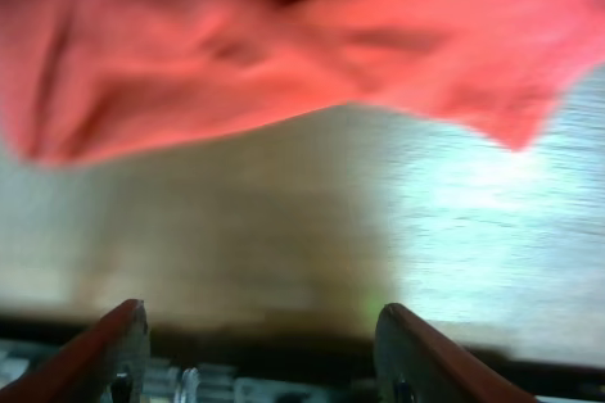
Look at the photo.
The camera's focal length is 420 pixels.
Please estimate the fingertips' distance from the cloth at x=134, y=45. (Unit: centimetres) Answer in a sentence.

From the end effector fingertips to the cloth it is 13.3 centimetres.

